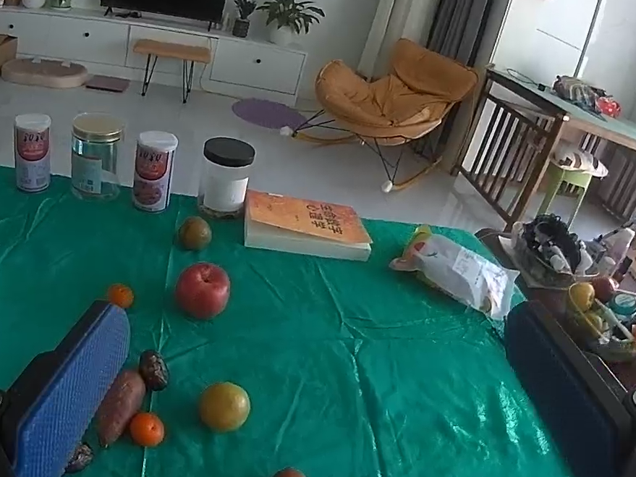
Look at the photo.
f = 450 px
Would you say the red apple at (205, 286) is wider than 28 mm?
Yes
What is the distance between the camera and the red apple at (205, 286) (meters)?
About 0.522 m
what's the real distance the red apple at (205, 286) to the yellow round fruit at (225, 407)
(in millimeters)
About 168 mm
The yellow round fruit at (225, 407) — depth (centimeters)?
About 38.8 cm
